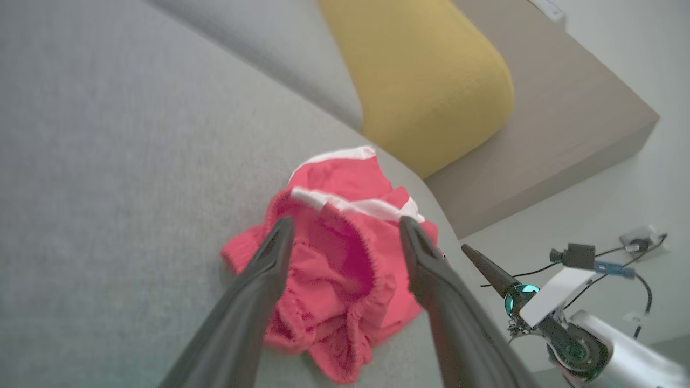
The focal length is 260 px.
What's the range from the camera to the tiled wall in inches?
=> no tiled wall in this image
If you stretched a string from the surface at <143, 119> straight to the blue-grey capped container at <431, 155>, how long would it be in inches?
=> not in view
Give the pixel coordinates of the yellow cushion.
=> <426, 81>
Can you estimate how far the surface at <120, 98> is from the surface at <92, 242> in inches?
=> 4.0 in
